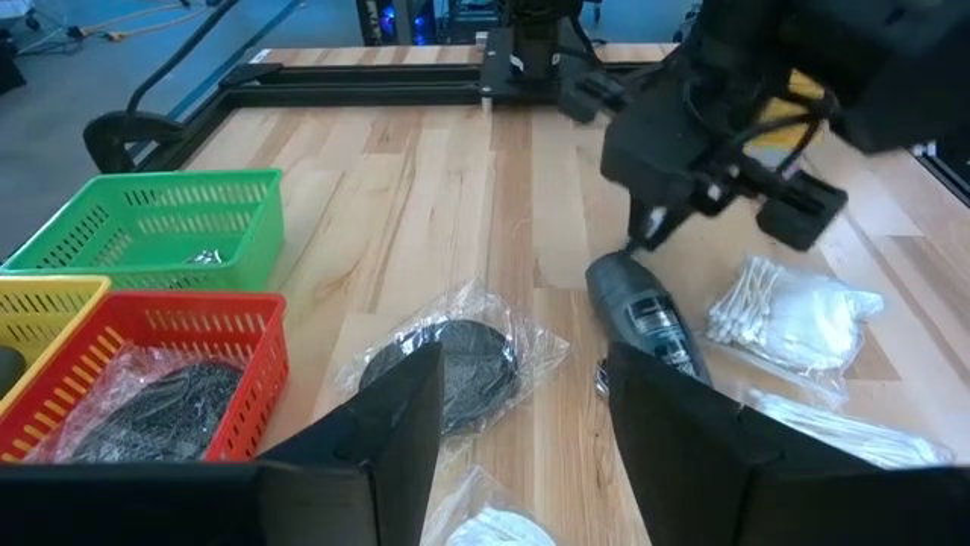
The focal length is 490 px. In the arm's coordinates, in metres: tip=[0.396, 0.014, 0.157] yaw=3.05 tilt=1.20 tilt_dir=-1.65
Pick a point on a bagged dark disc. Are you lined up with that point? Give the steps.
Bagged dark disc: pixel (476, 348)
Going straight down, the gripper lands: below the image
Error right in the image ≈ -0.026 m
Error up in the image ≈ 0.135 m
Image right, in the arm's axes = (cos(yaw), sin(yaw)) = (cos(3.05), sin(3.05)) = (-0.996, 0.091)
Image up, in the arm's axes = (-sin(yaw), cos(yaw)) = (-0.091, -0.996)
Move = error right × image right + error up × image up = -0.026 × (-0.996, 0.091) + 0.135 × (-0.091, -0.996) = (0.014, -0.137) m
New position = tip + move = (0.396, 0.014) + (0.014, -0.137) = (0.410, -0.123) m
Length of the move = √(0.014² + (-0.137)²) = 0.138 m
Lined up (within 0.02 m)? 0.138 ≥ 0.02, so no
